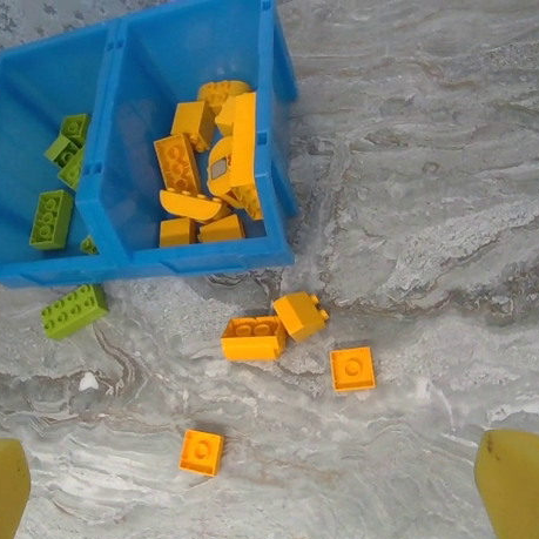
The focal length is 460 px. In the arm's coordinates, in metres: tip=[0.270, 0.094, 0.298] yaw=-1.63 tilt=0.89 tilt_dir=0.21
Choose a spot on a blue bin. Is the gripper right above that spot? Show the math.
Blue bin: at (187, 260)
Going straight down, the gripper lands at: (372, 469)
Error right in the image ≈ -0.130 m
Error up in the image ≈ 0.169 m
Image right, in the arm's axes = (cos(yaw), sin(yaw)) = (cos(-1.63), sin(-1.63)) = (-0.059, -0.998)
Image up, in the arm's axes = (-sin(yaw), cos(yaw)) = (0.998, -0.059)
Move = error right × image right + error up × image up = -0.130 × (-0.059, -0.998) + 0.169 × (0.998, -0.059) = (0.176, 0.120) m
New position = tip + move = (0.270, 0.094) + (0.176, 0.120) = (0.446, 0.214) m
Distance to move = √(0.176² + 0.120²) = 0.213 m
Lined up (within 0.02 m)? 0.213 ≥ 0.02, so no
